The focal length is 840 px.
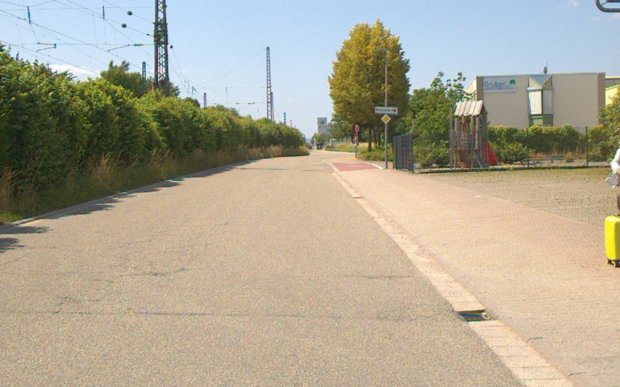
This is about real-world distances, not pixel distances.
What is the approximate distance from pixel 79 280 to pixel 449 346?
4567mm

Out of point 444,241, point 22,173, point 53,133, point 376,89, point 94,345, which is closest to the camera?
point 94,345

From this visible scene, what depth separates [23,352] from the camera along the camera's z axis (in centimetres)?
611

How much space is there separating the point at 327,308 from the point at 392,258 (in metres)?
3.40

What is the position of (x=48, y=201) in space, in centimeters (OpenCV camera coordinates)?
(-594, 17, 1913)

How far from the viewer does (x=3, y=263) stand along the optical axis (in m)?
10.4

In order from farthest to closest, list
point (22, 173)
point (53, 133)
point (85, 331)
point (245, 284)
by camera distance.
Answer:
point (53, 133) > point (22, 173) > point (245, 284) > point (85, 331)

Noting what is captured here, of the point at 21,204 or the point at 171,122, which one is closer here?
the point at 21,204

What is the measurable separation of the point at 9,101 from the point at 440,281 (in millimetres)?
12070

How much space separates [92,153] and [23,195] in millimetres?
8514

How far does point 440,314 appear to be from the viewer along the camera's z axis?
7765mm

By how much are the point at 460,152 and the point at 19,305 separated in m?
38.3

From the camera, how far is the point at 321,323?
7079mm

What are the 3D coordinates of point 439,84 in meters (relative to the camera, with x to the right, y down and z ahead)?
(10.85, -8.73, 69.52)

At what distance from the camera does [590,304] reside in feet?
25.2

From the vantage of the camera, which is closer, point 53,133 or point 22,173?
point 22,173

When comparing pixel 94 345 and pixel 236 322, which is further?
pixel 236 322

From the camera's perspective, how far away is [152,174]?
1234 inches

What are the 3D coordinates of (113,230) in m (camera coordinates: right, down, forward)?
(-3.35, 0.59, 14.36)

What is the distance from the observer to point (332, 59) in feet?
248

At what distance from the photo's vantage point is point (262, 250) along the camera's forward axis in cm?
1177

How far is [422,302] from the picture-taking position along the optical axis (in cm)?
822

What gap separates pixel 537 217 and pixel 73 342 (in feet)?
34.7
